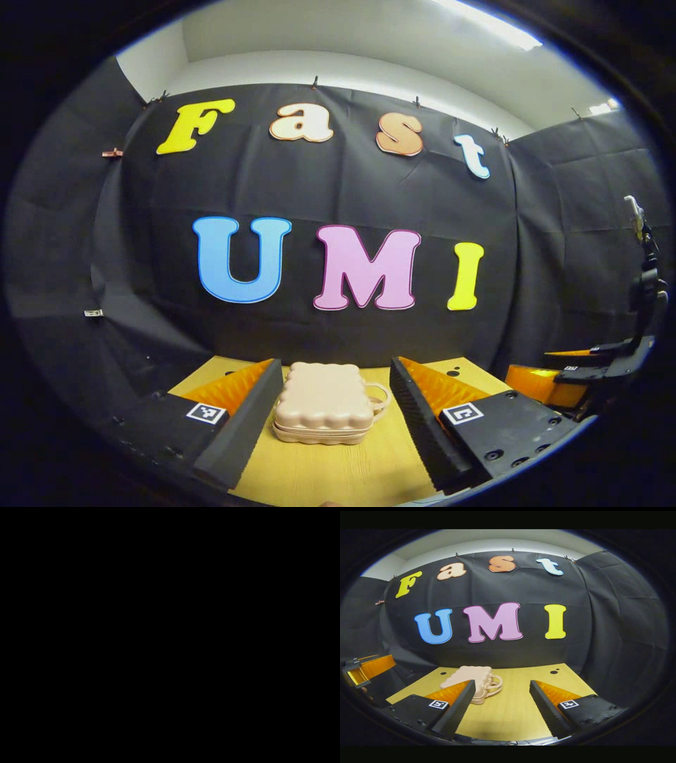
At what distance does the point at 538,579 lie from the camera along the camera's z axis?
27.55 inches

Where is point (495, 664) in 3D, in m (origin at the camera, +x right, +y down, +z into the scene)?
(-0.089, 0.234, 0.823)

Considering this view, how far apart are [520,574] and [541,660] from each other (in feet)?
2.452

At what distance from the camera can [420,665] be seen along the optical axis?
2.502 ft

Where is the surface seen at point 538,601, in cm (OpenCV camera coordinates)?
(21.4, -27.8, 72.5)

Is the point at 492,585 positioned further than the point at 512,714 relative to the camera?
Yes

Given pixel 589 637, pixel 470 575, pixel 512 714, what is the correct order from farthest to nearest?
pixel 589 637 → pixel 470 575 → pixel 512 714

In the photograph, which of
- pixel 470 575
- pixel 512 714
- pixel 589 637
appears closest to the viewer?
pixel 512 714

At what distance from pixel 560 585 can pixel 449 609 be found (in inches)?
33.30

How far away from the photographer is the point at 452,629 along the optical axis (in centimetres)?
72.0

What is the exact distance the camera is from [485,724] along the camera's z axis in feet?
1.025

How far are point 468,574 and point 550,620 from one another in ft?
2.286

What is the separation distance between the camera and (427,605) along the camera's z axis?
62.9 cm

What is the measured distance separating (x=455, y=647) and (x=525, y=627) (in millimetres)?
530

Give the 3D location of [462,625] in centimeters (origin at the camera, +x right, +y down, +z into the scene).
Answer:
(-31.2, -9.1, 72.3)

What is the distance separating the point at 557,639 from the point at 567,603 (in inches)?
12.58

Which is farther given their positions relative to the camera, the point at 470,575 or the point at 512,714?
the point at 470,575

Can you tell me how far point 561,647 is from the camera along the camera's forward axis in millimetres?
792

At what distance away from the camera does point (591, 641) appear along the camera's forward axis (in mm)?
779

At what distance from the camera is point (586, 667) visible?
80.3 centimetres

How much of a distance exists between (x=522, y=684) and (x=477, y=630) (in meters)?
0.498

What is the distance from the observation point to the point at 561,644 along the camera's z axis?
31.00 inches

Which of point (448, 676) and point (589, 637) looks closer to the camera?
point (448, 676)
